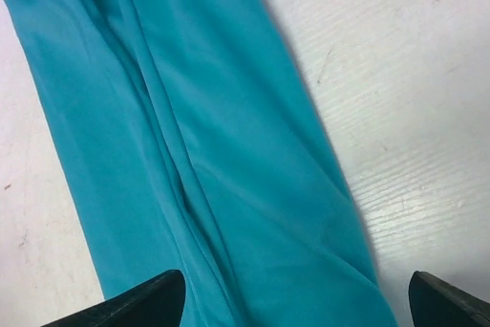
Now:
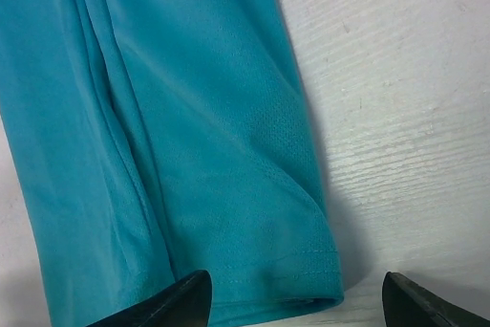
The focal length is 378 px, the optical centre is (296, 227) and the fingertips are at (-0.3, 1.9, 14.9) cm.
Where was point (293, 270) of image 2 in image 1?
out of view
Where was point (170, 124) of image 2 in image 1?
[241, 226]
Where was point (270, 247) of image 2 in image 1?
[336, 322]
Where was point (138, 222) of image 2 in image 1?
[223, 309]
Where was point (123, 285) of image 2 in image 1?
out of view
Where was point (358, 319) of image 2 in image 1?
out of view
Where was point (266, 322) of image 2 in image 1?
out of view
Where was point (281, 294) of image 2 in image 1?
out of view
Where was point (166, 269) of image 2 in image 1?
out of view
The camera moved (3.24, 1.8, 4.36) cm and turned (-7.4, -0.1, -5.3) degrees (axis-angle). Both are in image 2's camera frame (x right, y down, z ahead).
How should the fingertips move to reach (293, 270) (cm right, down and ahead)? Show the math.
In image 1: out of view, so can't triangulate
Depth: about 17.0 cm
Right of the camera = (x - centre x) * depth / focal length = (293 - 296) * 17.0 / 378 = -0.1 cm
Down from the camera = (y - centre y) * depth / focal length = (270 - 227) * 17.0 / 378 = 1.9 cm
Offset = (right, down, depth) - fingertips = (-0.1, 1.9, 17.0) - (-0.3, 1.9, 14.9) = (0.2, 0.0, 2.1) cm
Between the fingers? maybe
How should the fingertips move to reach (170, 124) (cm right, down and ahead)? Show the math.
In image 1: (241, 226)
Lens distortion: small
With the camera's turn undone = (241, 226) rotated by (7.4, 0.1, 5.3) degrees = (244, 172)
Shift in x = 244 - 170 = 74 px
Pixels from centre = 244 - 296 = -52 px
Depth = (focal length * move right - pixels from centre * move ahead) / shift = (378 * 3.24 - (-52) * 4.36) / 74 = (1224.72 - (-226.72)) / 74 = 1451.44 / 74 = 19.6 cm
Right of the camera = (x - centre x) * depth / focal length = (170 - 296) * 19.6 / 378 = -6.5 cm
Down from the camera = (y - centre y) * depth / focal length = (124 - 227) * 19.6 / 378 = -5.3 cm
Offset = (right, down, depth) - fingertips = (-6.5, -5.3, 19.6) - (-0.3, 1.9, 14.9) = (-6.2, -7.2, 4.7) cm
Between the fingers? no
